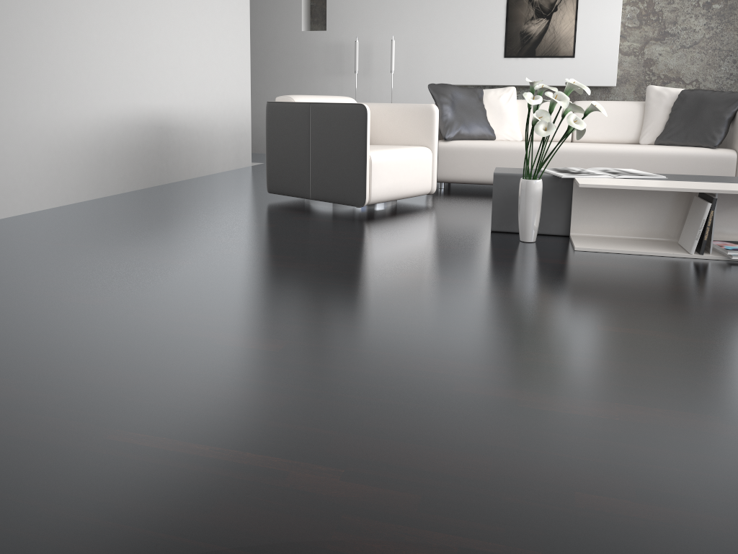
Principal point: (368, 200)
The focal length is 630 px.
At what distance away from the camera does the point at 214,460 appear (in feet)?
3.93

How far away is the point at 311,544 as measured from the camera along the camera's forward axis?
0.98 meters

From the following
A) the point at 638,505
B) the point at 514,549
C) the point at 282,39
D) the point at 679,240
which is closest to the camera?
the point at 514,549

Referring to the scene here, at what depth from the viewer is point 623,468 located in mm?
1195

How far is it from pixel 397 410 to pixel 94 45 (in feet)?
11.9

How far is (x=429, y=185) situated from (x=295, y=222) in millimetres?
1103

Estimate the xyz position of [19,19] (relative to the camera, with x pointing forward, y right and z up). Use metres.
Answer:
(3.53, -1.95, 1.01)

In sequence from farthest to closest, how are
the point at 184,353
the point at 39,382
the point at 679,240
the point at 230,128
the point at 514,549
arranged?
the point at 230,128 > the point at 679,240 > the point at 184,353 > the point at 39,382 > the point at 514,549

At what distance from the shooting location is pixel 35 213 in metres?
3.68

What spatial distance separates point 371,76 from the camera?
7.44 m

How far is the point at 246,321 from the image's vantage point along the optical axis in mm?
1951

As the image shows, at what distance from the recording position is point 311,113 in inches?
155

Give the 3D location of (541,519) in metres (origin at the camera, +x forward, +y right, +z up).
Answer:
(1.04, 0.28, -0.52)

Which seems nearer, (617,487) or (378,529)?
(378,529)

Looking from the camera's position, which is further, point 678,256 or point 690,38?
point 690,38

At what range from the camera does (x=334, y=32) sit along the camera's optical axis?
7.48 meters

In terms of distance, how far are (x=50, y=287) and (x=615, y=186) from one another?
2.37 metres

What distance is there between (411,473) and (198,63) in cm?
478

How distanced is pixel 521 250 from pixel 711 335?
1.11 m

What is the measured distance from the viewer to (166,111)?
4956mm

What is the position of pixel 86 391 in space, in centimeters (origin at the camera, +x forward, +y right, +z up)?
(147, -65, -44)

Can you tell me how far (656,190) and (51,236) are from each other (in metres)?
2.96

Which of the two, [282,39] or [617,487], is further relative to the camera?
[282,39]
